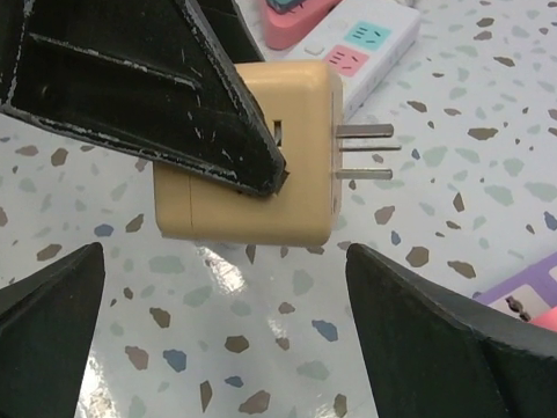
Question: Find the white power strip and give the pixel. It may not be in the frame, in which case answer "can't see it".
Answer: <375, 36>

